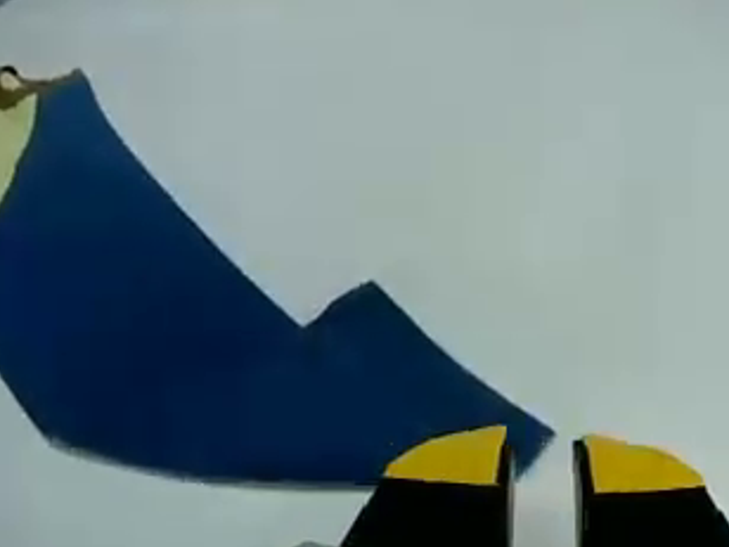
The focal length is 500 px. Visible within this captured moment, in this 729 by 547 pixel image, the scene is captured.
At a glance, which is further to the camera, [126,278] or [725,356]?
[126,278]

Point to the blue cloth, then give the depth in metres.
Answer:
(178, 335), 0.193 metres

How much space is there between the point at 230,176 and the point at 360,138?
0.248 feet

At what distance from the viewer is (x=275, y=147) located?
27.4 centimetres

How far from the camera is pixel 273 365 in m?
0.182

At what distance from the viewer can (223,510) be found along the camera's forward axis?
0.149 m

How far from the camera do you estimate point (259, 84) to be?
32.5 cm

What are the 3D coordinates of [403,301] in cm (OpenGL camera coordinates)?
(1.5, -1.1, -19.7)

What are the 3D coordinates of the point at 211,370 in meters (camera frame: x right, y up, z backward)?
(-0.059, -0.037, -0.182)

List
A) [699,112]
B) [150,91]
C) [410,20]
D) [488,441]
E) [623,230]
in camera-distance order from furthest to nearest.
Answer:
[410,20] → [150,91] → [699,112] → [623,230] → [488,441]

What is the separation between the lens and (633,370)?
0.163 m

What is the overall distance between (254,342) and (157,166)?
0.468 ft

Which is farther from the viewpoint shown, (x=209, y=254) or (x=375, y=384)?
(x=209, y=254)

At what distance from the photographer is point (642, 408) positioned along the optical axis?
0.152m

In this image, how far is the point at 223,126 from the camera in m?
0.293

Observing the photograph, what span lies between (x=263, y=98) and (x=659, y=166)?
9.80 inches

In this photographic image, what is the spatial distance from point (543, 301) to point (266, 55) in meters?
0.285

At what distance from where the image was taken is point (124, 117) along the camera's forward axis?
12.43 inches
